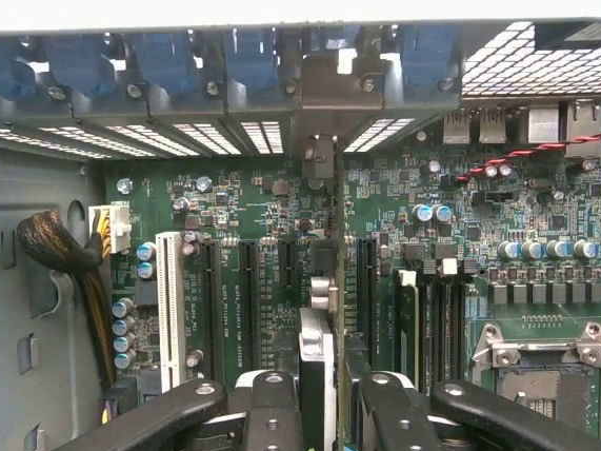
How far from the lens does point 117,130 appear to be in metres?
0.128

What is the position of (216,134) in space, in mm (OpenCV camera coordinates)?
(-29, -32, 143)

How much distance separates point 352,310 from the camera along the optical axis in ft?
0.718

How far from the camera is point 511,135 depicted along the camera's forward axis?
207 millimetres

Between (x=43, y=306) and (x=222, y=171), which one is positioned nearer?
(x=43, y=306)

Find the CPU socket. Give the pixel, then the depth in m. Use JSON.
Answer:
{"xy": [543, 371], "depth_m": 0.223}

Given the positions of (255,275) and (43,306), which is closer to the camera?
(43,306)

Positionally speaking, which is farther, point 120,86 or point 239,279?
point 239,279

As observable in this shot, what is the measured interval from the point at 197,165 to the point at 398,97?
5.25 inches

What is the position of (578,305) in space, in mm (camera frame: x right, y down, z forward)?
(150, 43, 224)

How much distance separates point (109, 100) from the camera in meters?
0.106

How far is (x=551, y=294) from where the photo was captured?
22.0 centimetres

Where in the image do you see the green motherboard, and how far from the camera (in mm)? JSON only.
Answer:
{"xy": [252, 203], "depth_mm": 217}

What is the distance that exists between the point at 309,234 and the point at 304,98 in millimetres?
116

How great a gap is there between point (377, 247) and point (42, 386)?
16.5 cm

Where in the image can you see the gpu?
(319, 361)

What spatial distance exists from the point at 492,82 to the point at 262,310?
0.150 m

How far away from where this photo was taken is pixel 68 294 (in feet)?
0.591

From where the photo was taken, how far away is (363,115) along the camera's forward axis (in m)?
0.117

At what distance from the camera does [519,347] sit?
8.63 inches
